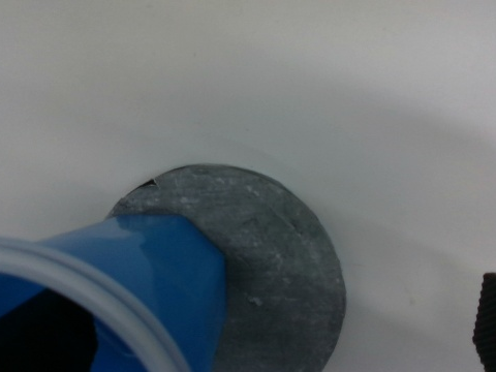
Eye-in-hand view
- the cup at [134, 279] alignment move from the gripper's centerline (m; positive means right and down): -0.04, +0.00
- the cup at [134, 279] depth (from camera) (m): 0.12
